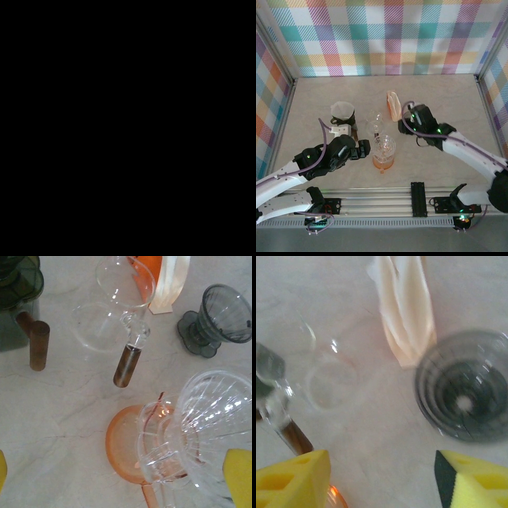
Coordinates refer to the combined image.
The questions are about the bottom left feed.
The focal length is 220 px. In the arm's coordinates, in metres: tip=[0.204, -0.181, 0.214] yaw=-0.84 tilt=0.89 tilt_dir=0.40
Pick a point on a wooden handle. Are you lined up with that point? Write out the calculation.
Wooden handle: at (127, 365)
Spot straight below the gripper: (54, 463)
Gap right in the picture ≈ 0.067 m
Gap up in the picture ≈ 0.111 m
Picture right, in the arm's axes = (cos(yaw), sin(yaw)) = (cos(-0.84), sin(-0.84)) = (0.667, -0.745)
Picture up, in the arm's axes = (-sin(yaw), cos(yaw)) = (0.745, 0.667)
Move = gap right · picture right + gap up · picture up = 0.067 · (0.667, -0.745) + 0.111 · (0.745, 0.667) = (0.127, 0.024) m
Target = tip + move = (0.204, -0.181) + (0.127, 0.024) = (0.331, -0.157) m
Distance to move = √(0.127² + 0.024²) = 0.129 m
Lined up (within 0.02 m)? 0.129 ≥ 0.02, so no
